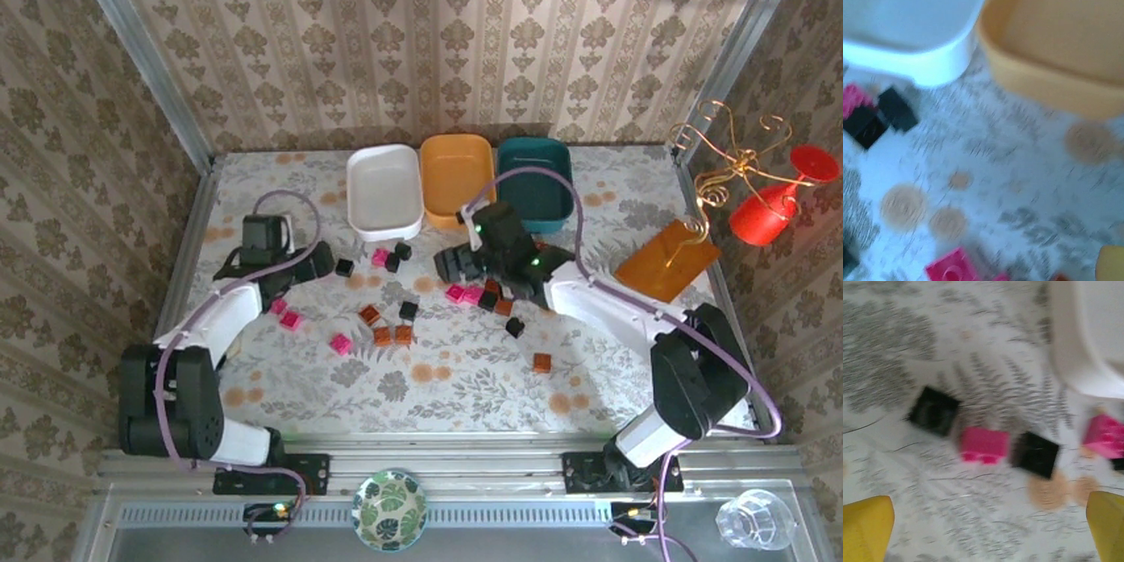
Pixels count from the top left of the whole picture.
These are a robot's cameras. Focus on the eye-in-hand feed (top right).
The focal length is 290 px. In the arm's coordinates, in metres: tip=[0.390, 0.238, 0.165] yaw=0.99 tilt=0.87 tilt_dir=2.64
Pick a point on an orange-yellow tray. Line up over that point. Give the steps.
Orange-yellow tray: at (1083, 39)
Where the gripper would land: (978, 273)
Gap right in the picture ≈ 0.116 m
Gap up in the picture ≈ 0.217 m
Picture right, in the arm's axes = (cos(yaw), sin(yaw)) = (cos(0.99), sin(0.99)) = (0.549, 0.836)
Picture up, in the arm's axes = (-sin(yaw), cos(yaw)) = (-0.836, 0.549)
Move = gap right * picture right + gap up * picture up = 0.116 * (0.549, 0.836) + 0.217 * (-0.836, 0.549) = (-0.118, 0.216) m
Goal = tip + move = (0.390, 0.238) + (-0.118, 0.216) = (0.272, 0.454) m
Distance to move = sqrt((-0.118)^2 + 0.216^2) = 0.246 m
Lined up before the move (within 0.02 m)? 0.246 >= 0.02, so no
